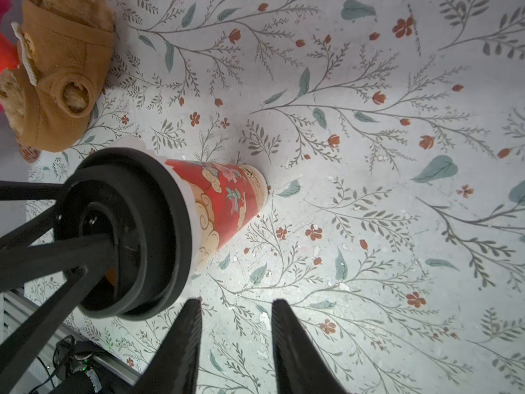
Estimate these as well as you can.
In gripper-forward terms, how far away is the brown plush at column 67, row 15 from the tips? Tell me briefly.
28.5 cm along the approach axis.

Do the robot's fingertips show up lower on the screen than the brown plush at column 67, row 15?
Yes.

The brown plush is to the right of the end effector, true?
No

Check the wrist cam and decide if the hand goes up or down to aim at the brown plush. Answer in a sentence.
The gripper should go up.

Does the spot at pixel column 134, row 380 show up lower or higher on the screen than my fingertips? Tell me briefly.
The spot at pixel column 134, row 380 is lower in the 2D image.

